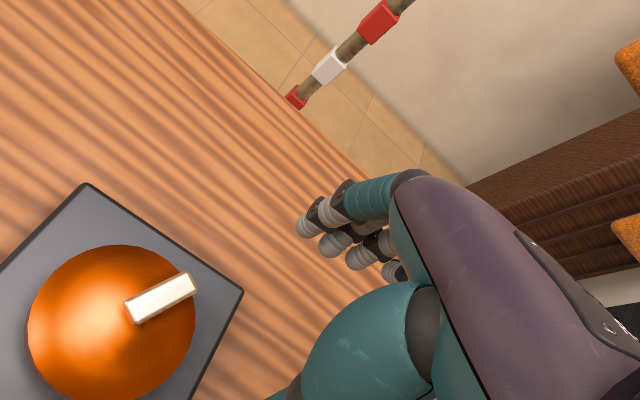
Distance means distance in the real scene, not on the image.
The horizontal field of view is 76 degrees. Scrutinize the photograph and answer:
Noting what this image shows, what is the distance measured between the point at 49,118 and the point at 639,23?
1.95m

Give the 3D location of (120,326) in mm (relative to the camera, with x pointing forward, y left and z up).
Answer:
(231, 112, -71)

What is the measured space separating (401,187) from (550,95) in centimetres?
201.6

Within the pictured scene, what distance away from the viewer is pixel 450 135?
7.006ft

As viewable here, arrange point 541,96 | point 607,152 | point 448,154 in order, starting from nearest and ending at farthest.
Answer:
point 607,152, point 541,96, point 448,154

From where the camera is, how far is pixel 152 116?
1.179 feet

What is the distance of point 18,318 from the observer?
0.744ft

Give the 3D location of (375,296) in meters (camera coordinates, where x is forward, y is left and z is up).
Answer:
(0.103, -0.014, -0.024)

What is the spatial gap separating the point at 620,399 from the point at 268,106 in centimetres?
42.6

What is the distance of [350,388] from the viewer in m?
0.10

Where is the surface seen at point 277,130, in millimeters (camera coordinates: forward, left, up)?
(448, 46, 76)

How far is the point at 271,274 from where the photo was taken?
1.229 feet

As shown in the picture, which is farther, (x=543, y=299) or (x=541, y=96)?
(x=541, y=96)

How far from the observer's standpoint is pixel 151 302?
23.8 cm

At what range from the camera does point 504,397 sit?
0.07m

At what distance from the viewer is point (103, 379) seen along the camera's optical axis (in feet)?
0.71

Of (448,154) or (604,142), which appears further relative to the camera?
(448,154)

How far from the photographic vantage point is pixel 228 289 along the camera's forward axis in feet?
1.02

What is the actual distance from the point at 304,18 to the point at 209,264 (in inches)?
71.91

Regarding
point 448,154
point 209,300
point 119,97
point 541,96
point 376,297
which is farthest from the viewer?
point 448,154

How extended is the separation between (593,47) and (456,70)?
52.4 cm

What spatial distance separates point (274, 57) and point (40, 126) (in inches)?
59.38

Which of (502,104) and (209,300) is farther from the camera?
(502,104)
